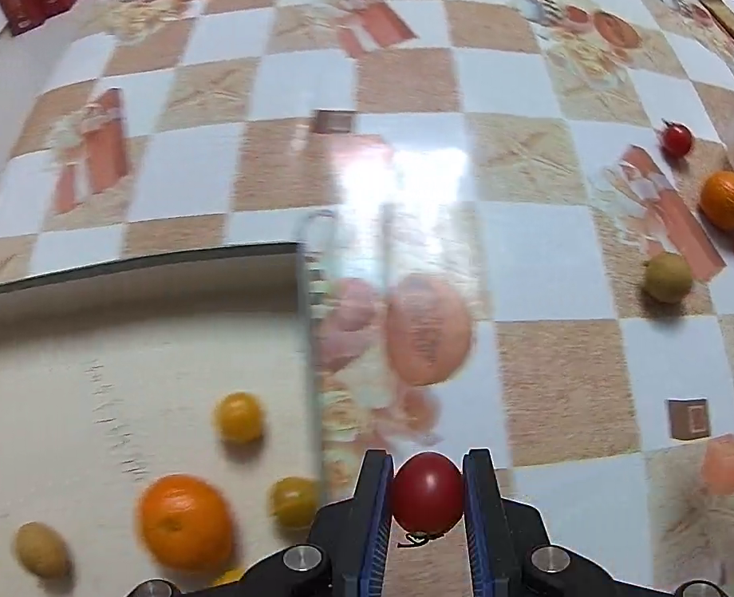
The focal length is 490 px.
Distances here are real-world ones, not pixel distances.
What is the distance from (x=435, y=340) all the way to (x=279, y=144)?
0.142m

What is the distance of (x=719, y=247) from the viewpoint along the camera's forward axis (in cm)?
23.2

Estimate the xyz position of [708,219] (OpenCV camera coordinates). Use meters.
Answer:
(0.201, -0.051, 0.240)

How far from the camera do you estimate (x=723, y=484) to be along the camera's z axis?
178mm

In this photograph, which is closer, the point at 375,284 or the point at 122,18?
the point at 375,284

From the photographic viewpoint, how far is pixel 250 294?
0.221 m

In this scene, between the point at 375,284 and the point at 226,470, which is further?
the point at 375,284

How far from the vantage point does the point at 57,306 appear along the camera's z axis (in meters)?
0.212

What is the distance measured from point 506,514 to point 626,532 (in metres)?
0.141

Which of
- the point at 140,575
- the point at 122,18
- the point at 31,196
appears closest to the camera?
the point at 140,575

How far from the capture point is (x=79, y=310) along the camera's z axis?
217 mm

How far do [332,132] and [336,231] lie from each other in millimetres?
67

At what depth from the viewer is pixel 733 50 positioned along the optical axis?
32.3 centimetres

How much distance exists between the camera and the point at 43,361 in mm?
209

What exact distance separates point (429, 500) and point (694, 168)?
0.279 metres

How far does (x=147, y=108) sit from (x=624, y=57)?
1.105ft

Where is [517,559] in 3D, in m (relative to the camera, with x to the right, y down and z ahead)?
(0.023, 0.042, 0.069)

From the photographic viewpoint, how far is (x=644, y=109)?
0.906 feet

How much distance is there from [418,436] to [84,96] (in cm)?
32.0

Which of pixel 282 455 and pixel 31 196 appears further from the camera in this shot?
pixel 31 196

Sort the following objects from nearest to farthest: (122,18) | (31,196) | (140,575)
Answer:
(140,575), (31,196), (122,18)

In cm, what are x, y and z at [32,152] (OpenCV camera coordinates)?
(-23.4, -10.4, 27.4)

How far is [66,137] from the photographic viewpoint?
27.7 cm
